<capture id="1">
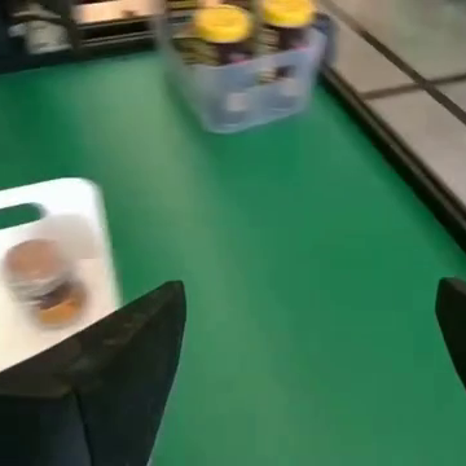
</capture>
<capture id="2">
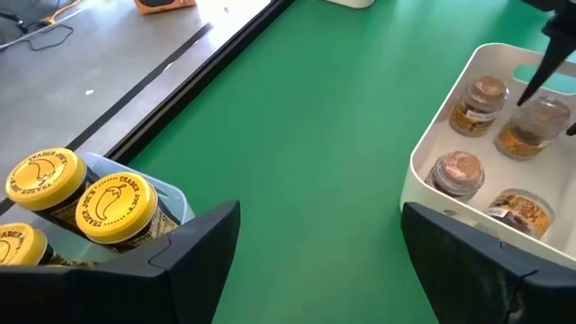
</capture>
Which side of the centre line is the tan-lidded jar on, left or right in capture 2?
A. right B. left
A
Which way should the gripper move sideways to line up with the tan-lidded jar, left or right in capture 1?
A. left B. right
A
